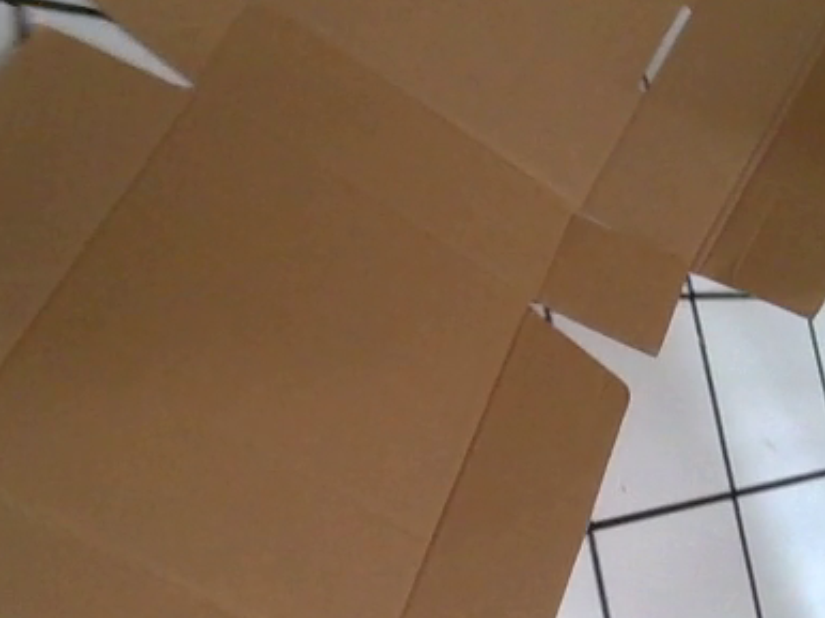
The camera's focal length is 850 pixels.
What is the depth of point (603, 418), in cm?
36.8
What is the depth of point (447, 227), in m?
0.331
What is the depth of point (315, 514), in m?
0.287
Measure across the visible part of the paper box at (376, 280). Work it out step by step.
Actual size ~ 26.7 cm
Opposite edges: (28, 40), (615, 444)
Apparent size = sqrt((615 - 28)**2 + (444 - 40)**2) = 713 px
